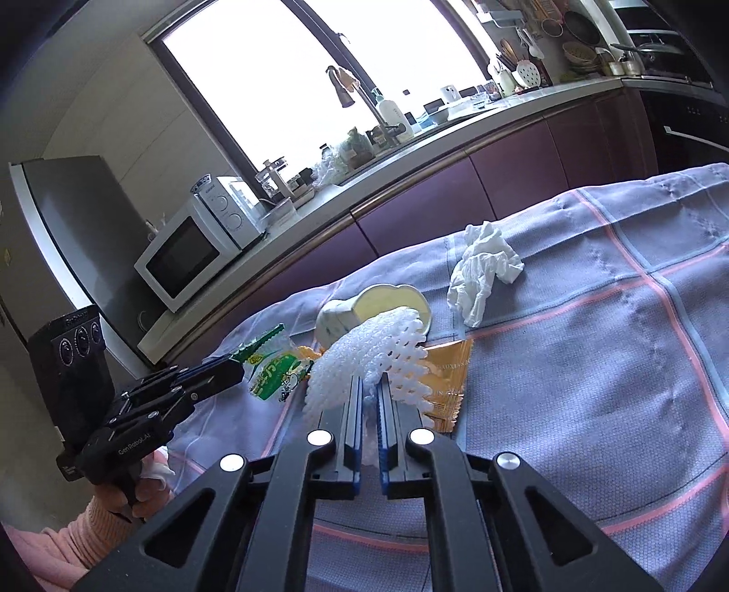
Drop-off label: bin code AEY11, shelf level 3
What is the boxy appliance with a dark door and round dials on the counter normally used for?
Heating up food
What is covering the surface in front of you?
It is covered by a bluish-purple cloth with pink and light blue stripes.
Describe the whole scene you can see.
You are looking across a cloth-covered surface in a kitchen, with a piece of bubble wrap at your gripper's fingertips and other packaging and a crumpled white tissue nearby. On the left, a person's hand holds another black gripper with a green wrapper at its tip. Behind, a counter with purple fronts runs beneath a bright window, with a microwave and kitchen items on it.
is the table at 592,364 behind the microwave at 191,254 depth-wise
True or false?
False
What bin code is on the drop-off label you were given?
The bin code is AEY11.
